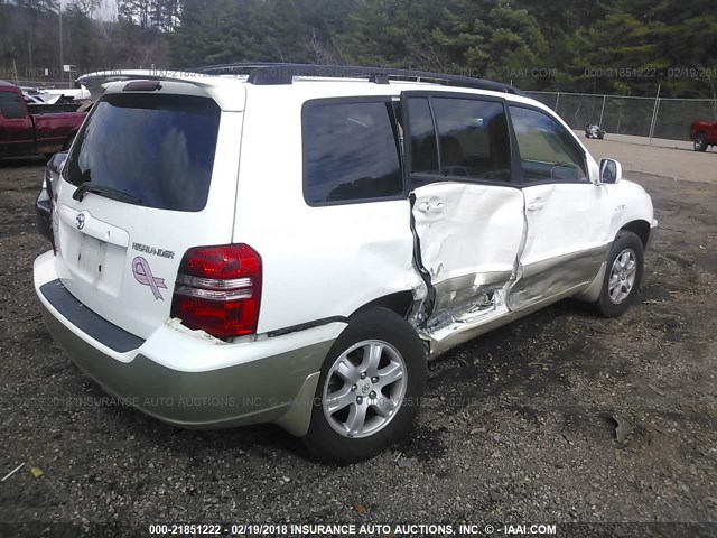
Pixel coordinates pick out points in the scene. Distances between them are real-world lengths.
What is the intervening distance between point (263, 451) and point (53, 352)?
5.98 ft

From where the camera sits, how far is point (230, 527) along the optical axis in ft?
8.05

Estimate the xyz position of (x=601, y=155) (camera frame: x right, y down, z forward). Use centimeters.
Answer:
(830, -389, 2056)

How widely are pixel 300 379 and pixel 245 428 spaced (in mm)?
775

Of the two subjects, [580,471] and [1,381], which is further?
[1,381]

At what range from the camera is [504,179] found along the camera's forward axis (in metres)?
3.60

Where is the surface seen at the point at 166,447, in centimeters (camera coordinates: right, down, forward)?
(-94, 87, 294)

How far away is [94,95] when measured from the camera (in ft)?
10.9

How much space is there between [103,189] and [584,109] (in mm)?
35576

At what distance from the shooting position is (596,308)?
4816mm

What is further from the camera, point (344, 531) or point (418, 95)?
point (418, 95)

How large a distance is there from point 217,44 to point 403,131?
54.2 m

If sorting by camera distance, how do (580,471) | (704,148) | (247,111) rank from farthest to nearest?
(704,148), (580,471), (247,111)

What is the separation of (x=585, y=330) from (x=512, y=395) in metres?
1.40

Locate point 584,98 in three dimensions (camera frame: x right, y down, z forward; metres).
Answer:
(12.78, -9.67, 34.03)

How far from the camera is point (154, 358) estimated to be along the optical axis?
234 cm

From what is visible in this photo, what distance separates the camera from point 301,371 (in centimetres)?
252

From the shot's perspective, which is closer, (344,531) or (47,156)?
(344,531)

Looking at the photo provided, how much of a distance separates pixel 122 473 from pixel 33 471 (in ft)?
1.34

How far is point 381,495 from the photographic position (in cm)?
268

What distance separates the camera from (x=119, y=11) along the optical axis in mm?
78000

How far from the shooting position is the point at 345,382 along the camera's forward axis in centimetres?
276

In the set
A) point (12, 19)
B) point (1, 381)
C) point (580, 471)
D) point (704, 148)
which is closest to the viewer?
point (580, 471)
